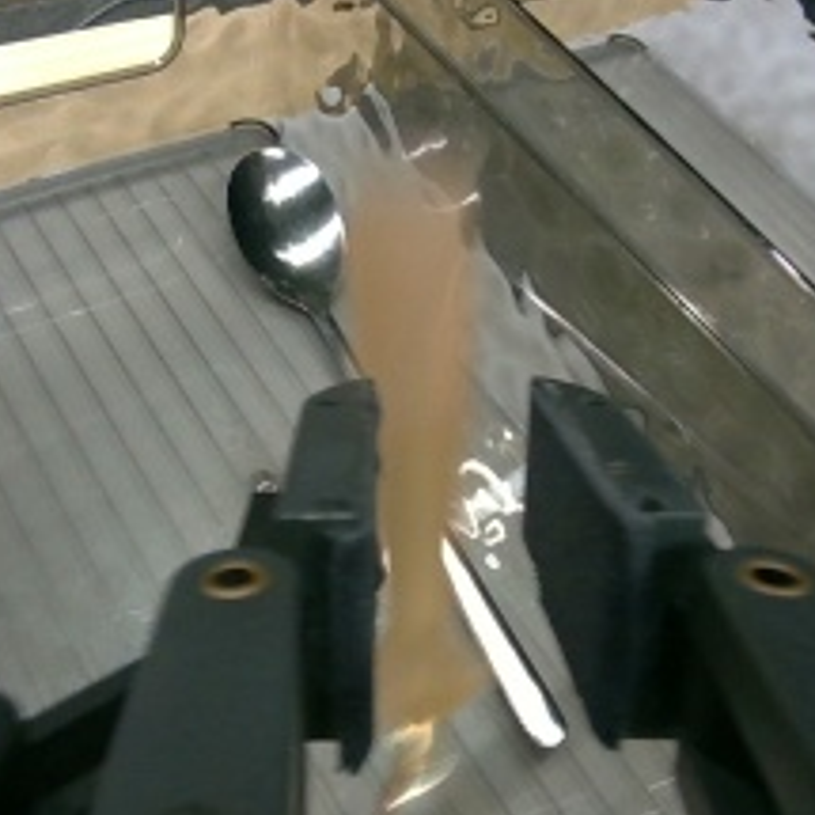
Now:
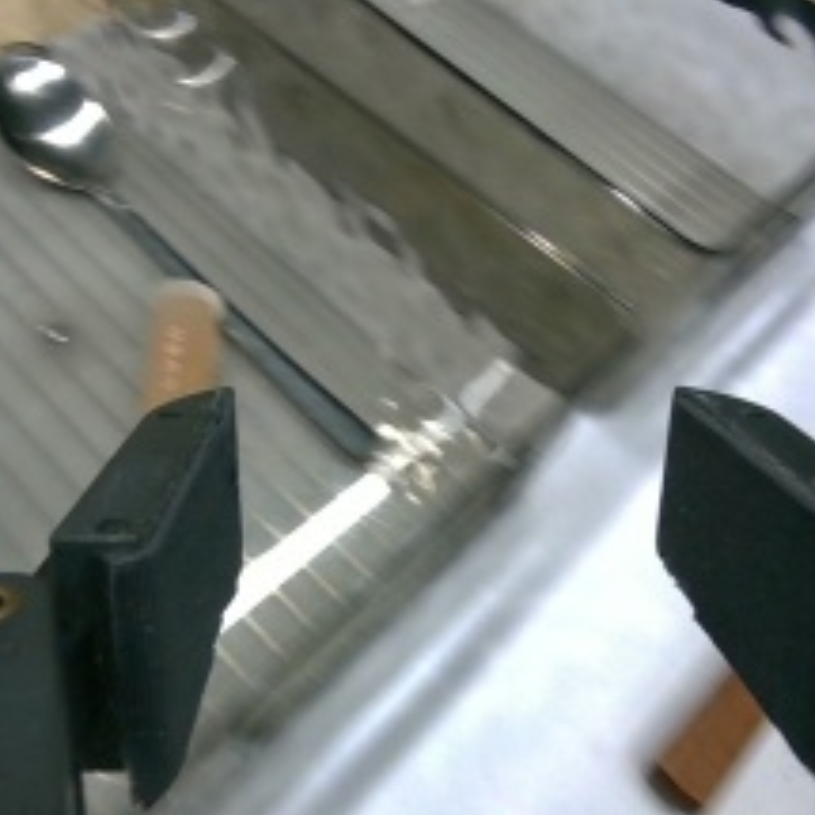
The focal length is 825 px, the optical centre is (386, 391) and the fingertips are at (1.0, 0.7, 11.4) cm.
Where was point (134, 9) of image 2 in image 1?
[391, 107]
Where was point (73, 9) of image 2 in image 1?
[320, 93]
